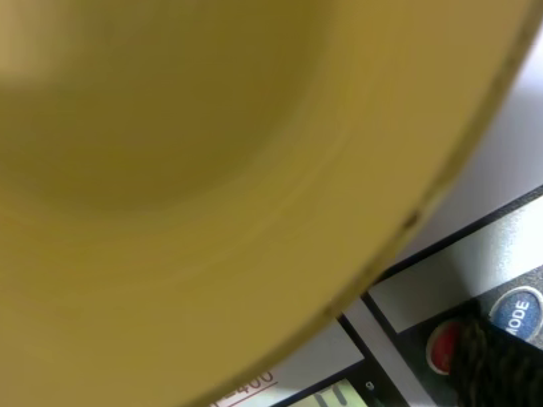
What distance separates the bowl located at column 153, row 133 from the camera in centimeters? Leave out the unit.
8.4
please estimate depth for the spot at column 441, row 318
[centimeters] Leave out the unit.
9.8
Depth to the spot at column 93, row 315, please. [centimeters] Leave out the unit.
5.6
Measure how far the spot at column 441, row 318 and the bowl located at column 153, row 133 are from each other. [centimeters] Leave out the unit.
7.4
Depth to the spot at column 297, row 401, please. [centimeters] Leave out the unit.
10.7
What's the distance from my viewpoint to the spot at column 198, row 160 in centimeters? Leave out the unit.
8.3
Estimate the distance that separates the spot at column 226, row 132 and the spot at column 16, row 115. [centimeters] Leave out the unit.
4.5
